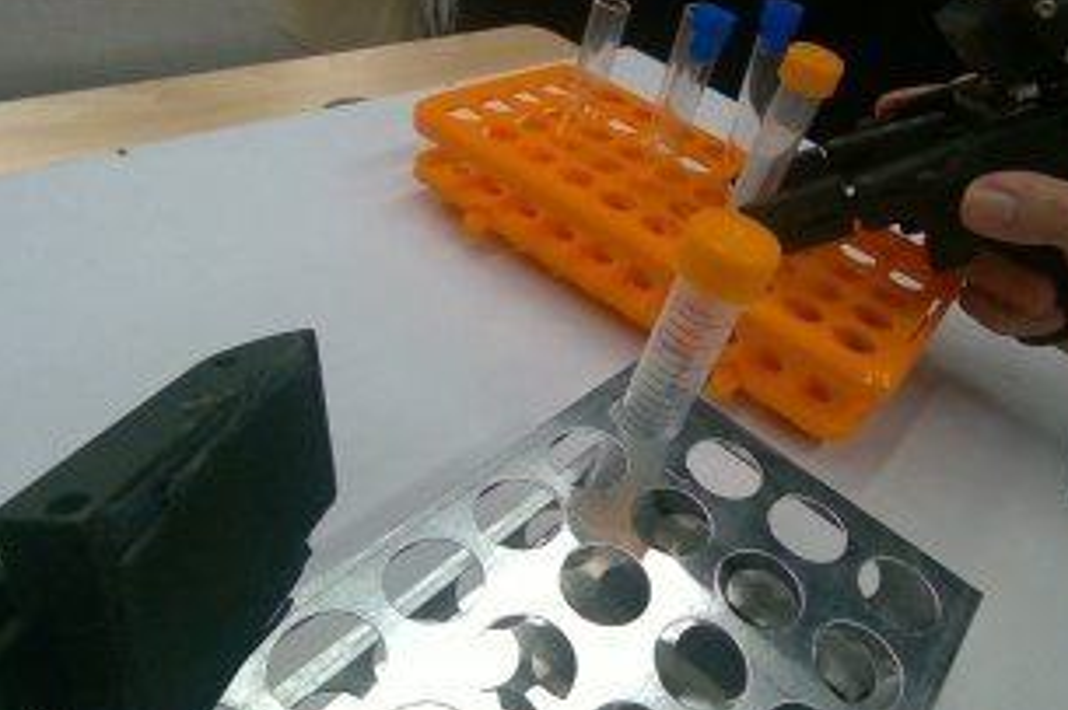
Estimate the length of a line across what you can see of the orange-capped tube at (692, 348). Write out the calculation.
Actual span ≈ 5.6 cm
Endpoints: (659, 438), (742, 218)
Span in pixels = sqrt((742 - 659)^2 + (438 - 218)^2) = 235 px
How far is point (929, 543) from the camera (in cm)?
28.2
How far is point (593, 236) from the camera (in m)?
0.314
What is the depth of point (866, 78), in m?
1.097
